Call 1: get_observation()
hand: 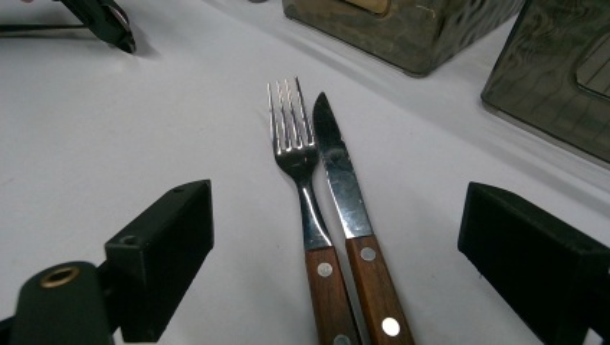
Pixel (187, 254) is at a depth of 7.8 cm.
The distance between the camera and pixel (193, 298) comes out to 12.6 cm.
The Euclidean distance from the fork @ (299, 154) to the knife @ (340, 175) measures 2.7 cm.
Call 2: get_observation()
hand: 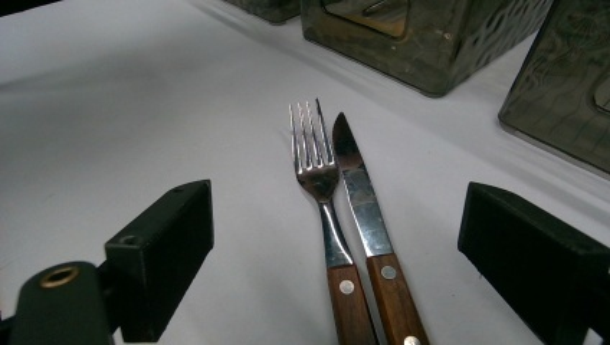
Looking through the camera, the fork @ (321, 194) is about 16.5 cm away.
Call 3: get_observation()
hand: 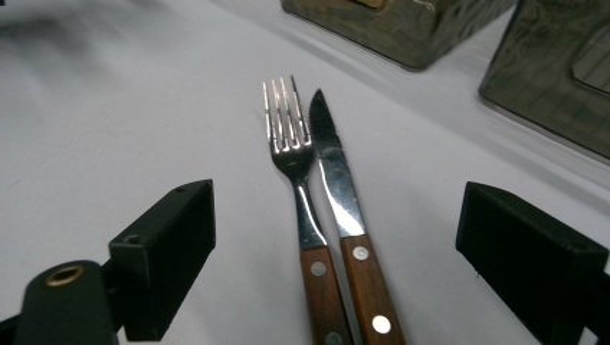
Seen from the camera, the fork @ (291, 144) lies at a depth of 17.7 cm.
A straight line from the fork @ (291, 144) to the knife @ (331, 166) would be 2.9 cm long.
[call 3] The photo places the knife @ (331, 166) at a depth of 16.2 cm.
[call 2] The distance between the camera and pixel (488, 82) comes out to 22.3 cm.
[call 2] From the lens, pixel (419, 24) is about 19.5 cm away.
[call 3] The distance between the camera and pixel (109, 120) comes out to 20.7 cm.
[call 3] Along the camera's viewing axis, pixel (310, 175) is 16.4 cm out.
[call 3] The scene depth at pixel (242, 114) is 19.9 cm.
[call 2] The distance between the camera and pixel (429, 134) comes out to 19.2 cm.
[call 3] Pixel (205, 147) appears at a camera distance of 18.4 cm.
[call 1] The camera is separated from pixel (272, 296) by 12.5 cm.
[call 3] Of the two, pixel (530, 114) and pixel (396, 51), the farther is pixel (396, 51).
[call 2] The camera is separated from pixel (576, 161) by 16.7 cm.
